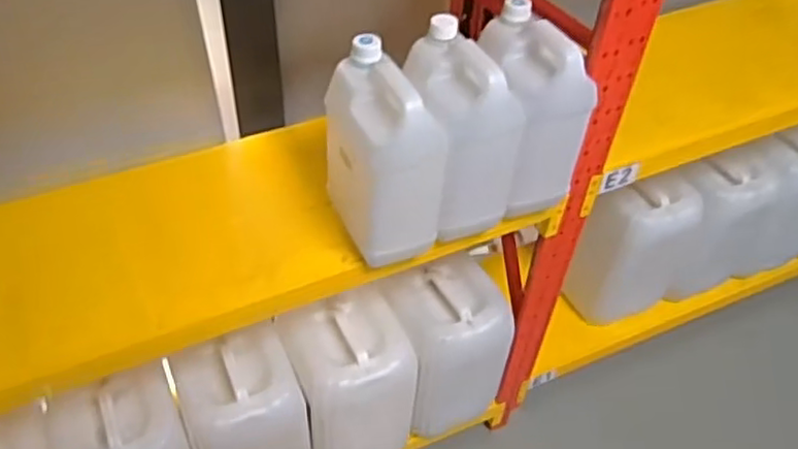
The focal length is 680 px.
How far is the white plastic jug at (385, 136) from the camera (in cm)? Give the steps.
Edge pixels: (375, 35), (379, 268)
Physical size ≈ 34.4 cm
Size in the image = √((379 - 375)² + (268 - 35)²) = 233 px
Distance from the camera = focal length × physical size / size in the image = 680 × 34.4 / 233 = 100.4 cm
